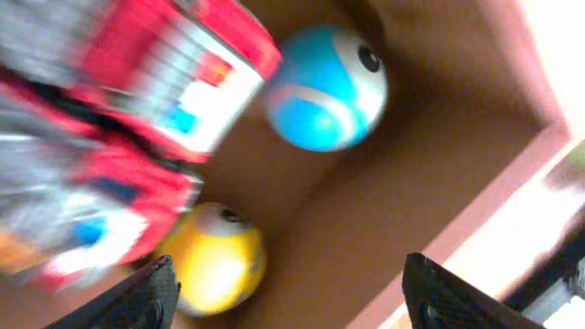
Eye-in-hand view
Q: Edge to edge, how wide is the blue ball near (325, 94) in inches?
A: 2.1 inches
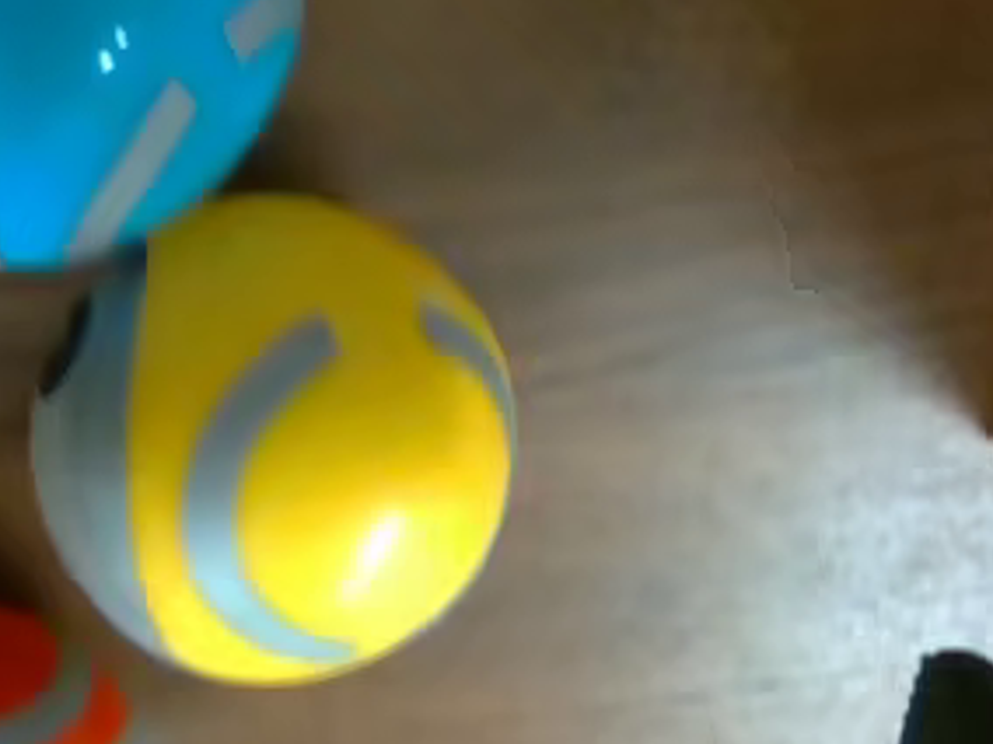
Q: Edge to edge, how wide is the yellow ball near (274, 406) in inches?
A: 2.2 inches
